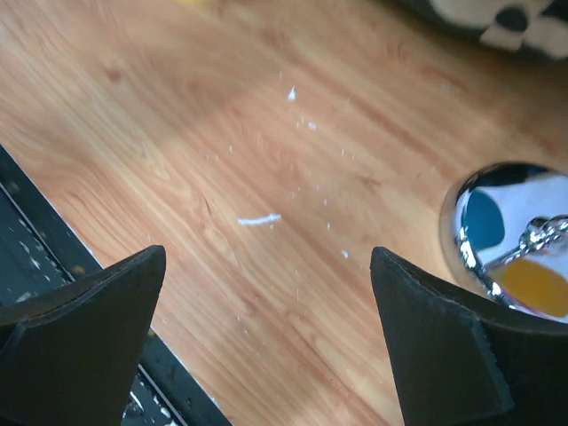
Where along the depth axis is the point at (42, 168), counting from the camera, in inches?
11.2 inches

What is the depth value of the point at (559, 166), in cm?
32.0 centimetres

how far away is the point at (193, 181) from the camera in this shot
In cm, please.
28.8 centimetres

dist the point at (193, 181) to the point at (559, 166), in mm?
335 millimetres

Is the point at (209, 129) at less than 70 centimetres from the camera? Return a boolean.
true

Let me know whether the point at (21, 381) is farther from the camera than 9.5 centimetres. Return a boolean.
false

